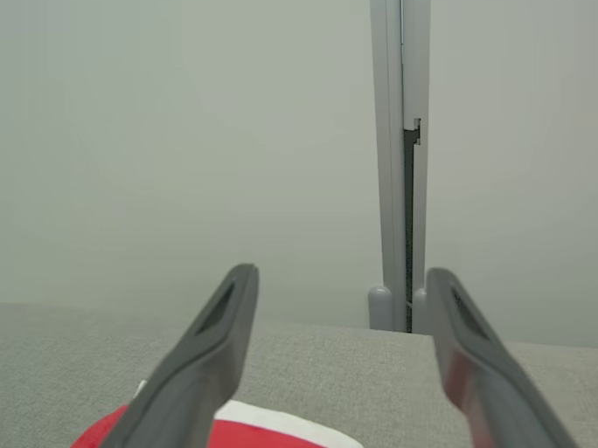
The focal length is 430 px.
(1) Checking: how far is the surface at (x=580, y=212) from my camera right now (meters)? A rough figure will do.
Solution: about 0.50 meters
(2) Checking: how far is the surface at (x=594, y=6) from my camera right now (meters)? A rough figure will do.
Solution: about 0.42 meters
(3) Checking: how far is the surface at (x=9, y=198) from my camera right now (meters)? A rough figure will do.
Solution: about 0.85 meters
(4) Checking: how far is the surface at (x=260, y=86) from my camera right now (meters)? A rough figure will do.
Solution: about 0.59 meters
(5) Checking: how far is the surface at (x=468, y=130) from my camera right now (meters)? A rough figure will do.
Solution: about 0.52 meters
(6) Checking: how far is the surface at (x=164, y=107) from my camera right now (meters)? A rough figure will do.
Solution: about 0.65 meters
